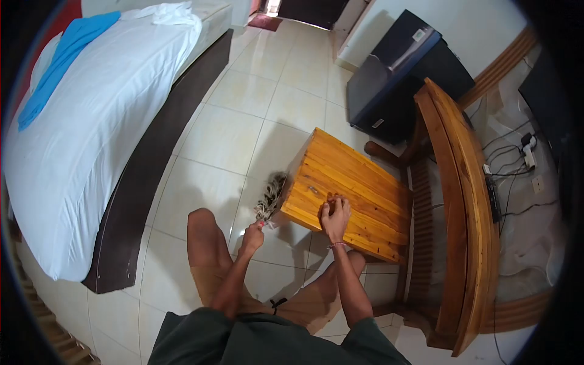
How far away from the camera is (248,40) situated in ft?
4.579

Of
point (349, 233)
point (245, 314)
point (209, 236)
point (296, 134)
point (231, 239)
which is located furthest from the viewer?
point (296, 134)

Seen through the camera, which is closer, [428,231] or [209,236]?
[209,236]

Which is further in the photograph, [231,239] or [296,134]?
[296,134]

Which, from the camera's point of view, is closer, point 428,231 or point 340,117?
point 428,231

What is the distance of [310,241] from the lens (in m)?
0.935

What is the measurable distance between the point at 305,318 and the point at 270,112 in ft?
3.745

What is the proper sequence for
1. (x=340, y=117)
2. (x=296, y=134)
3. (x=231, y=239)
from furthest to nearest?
1. (x=340, y=117)
2. (x=296, y=134)
3. (x=231, y=239)

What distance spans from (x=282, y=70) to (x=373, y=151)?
3.301 feet

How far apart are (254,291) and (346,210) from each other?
0.594 m

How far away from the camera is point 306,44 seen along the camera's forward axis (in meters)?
1.774

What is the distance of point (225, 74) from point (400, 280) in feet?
6.234

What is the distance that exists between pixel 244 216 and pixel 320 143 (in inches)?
19.34

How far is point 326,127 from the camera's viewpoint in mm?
1227

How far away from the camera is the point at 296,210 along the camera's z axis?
0.581 metres

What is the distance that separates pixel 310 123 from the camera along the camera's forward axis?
1.213 metres

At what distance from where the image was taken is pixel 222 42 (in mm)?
920

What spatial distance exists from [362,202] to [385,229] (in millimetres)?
152

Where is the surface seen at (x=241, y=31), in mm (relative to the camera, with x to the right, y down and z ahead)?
(-474, -1493, 1375)

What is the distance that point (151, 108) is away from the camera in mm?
510

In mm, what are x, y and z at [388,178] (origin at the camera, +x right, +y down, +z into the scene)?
(435, -14, 741)

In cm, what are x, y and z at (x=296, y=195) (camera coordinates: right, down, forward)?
(2.2, 4.7, 59.8)

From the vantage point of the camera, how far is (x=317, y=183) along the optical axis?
637 mm
